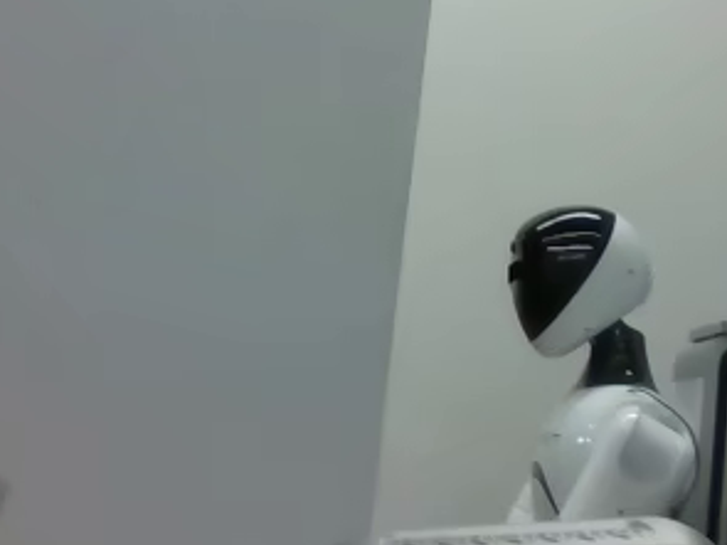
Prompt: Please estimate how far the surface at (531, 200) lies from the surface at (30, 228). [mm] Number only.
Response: 2074

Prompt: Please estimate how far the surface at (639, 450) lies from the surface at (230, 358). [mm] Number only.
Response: 1158

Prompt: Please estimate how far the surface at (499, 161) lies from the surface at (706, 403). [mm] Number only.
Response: 878

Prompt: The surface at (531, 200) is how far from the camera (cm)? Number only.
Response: 278

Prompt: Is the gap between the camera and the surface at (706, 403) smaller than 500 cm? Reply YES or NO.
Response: YES.

